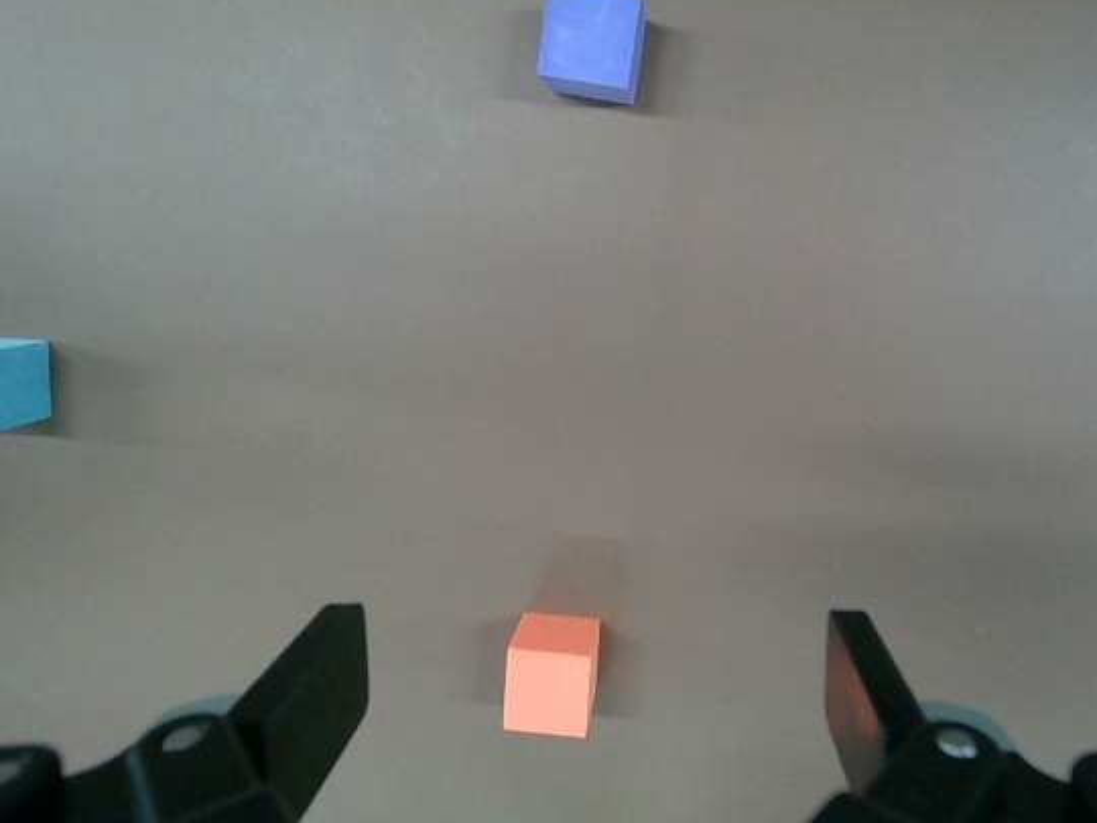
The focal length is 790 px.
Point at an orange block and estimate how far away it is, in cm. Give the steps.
Pixel: (553, 651)
Edges: (546, 732), (556, 617)
Span in the image = sqrt((556 - 546)^2 + (732 - 617)^2) = 115 px
True span: about 8.0 cm
Distance = focal length * true span / span in the image = 790 * 8.0 / 115 = 55.0 cm
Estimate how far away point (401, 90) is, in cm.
56.7
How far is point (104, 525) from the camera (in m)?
0.615
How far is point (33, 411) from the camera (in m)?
0.587
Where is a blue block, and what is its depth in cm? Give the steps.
Pixel: (594, 25)
Edges: (543, 34), (641, 49)
Span in the image = sqrt((641 - 543)^2 + (49 - 34)^2) = 99 px
True span: about 6.4 cm
Distance = focal length * true span / span in the image = 790 * 6.4 / 99 = 51.1 cm
